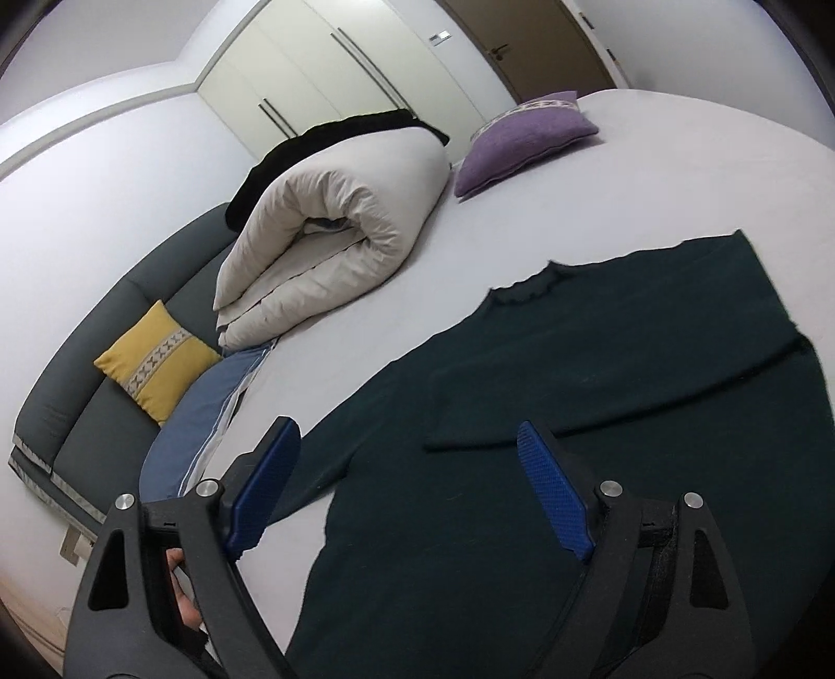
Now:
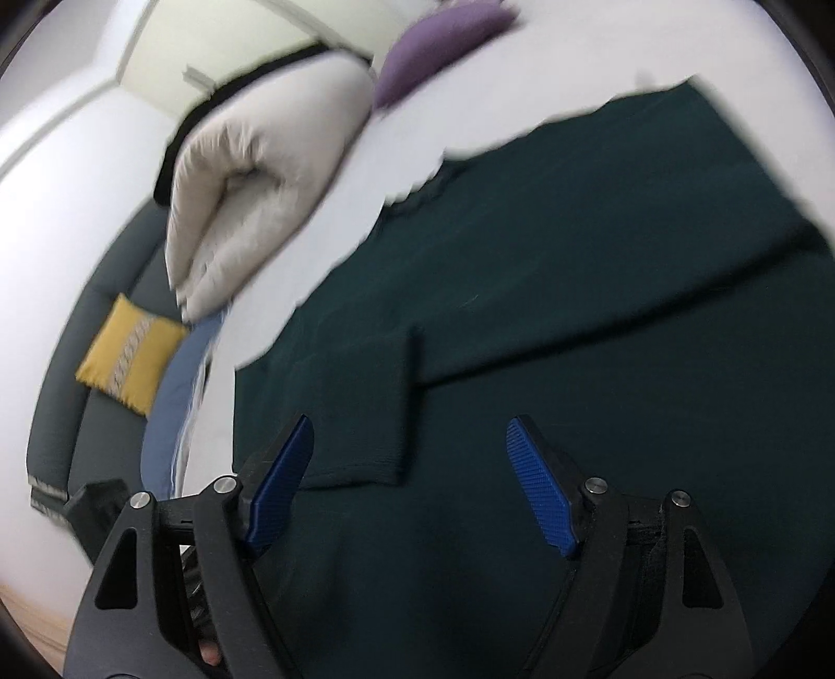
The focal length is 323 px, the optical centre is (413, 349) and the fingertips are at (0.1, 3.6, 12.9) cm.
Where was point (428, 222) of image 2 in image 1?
[536, 314]
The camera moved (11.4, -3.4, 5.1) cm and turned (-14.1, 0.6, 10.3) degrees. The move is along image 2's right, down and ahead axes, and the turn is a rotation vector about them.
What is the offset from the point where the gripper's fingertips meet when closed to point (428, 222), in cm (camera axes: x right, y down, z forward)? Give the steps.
Same point in image 1: (536, 314)
Lens distortion: too large to triangulate
Depth ≈ 29.0 cm
Right of the camera ≈ 1.5 cm
Down from the camera ≈ -12.1 cm
Offset = (right, down, depth) − fingertips = (1.5, -12.1, 29.0) − (0.1, 3.6, 12.9) = (1.4, -15.7, 16.1) cm
Between the fingers? no
